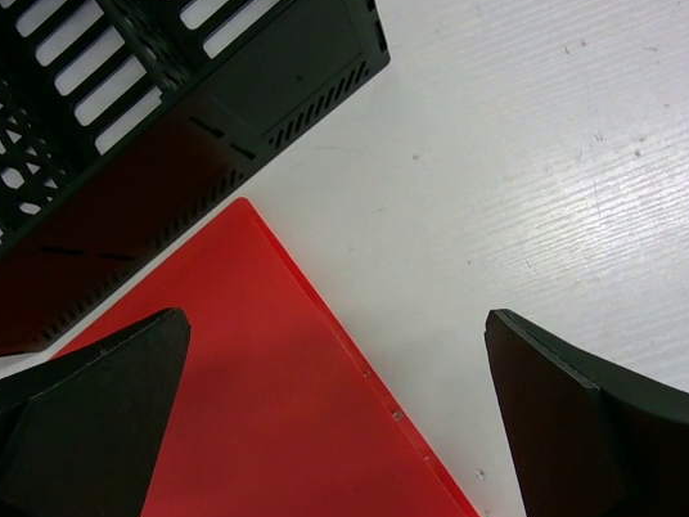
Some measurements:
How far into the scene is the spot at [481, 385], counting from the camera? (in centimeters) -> 23.1 cm.
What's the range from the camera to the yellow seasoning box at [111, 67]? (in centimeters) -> Not in the image.
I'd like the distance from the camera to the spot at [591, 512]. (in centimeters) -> 8.3 cm.
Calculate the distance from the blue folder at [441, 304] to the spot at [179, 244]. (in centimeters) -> Not visible.
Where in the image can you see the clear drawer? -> Not found.
